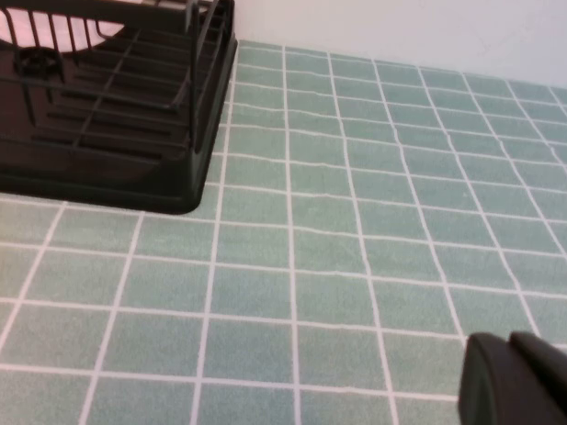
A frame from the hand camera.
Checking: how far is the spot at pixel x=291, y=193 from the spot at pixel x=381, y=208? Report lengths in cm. The distance is about 6.3 cm.
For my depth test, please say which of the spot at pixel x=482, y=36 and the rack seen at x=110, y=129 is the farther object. The spot at pixel x=482, y=36 is the farther one.
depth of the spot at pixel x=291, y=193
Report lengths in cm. Approximately 38.2 cm.
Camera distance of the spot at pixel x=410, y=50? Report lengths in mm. I'd say 561 mm.
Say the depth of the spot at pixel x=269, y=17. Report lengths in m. The spot at pixel x=269, y=17 sits about 0.541 m away.
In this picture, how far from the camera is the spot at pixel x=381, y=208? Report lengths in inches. It's 15.2 in away.
